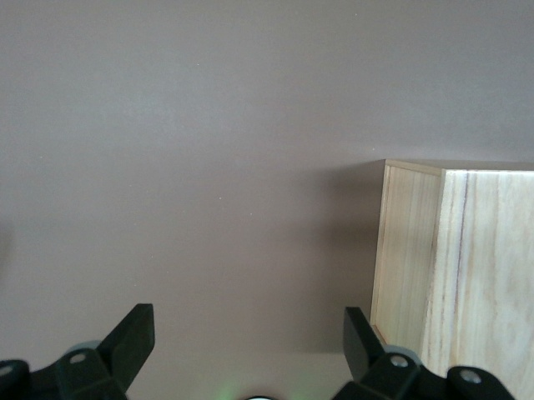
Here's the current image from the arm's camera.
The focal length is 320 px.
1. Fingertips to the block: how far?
37.9 cm
